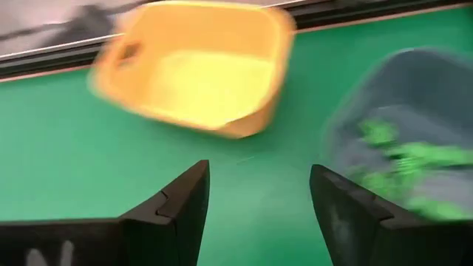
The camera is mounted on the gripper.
Gripper pointing at the shallow orange-yellow plastic bin at 196,66 with under 3 centimetres of offset from its axis?
[A] No [B] Yes
Answer: A
Figure out whether the grey-blue plastic bin at 403,126 lies left or right of the hand.
[A] right [B] left
Answer: A
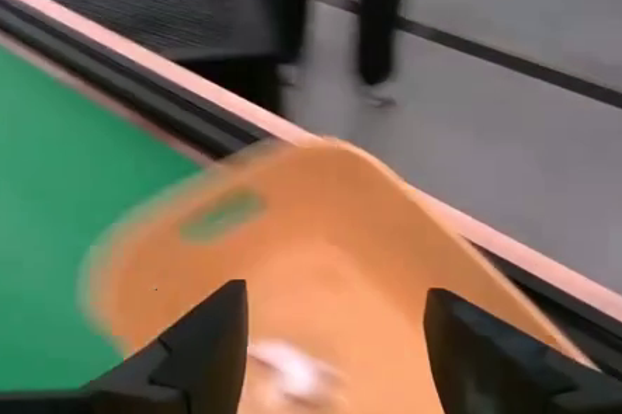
Gripper pointing at the orange bin at 292,376 with under 4 centimetres of offset from its axis?
[A] No [B] Yes
Answer: A
